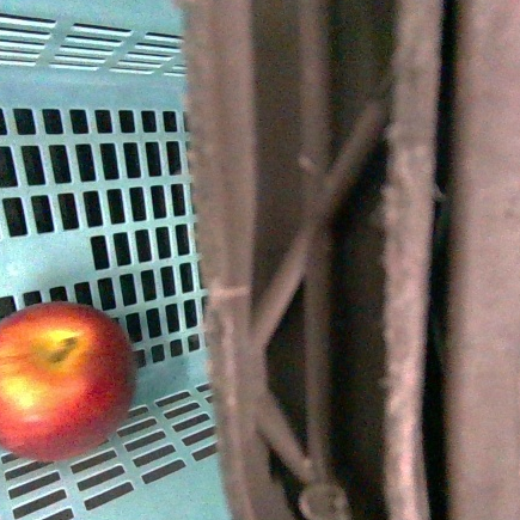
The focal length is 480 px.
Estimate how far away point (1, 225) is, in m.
0.256
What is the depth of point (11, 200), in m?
0.257
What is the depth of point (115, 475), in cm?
24.6
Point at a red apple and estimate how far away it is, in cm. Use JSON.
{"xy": [54, 378], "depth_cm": 23.4}
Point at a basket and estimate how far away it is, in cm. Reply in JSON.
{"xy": [75, 141], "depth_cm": 26.7}
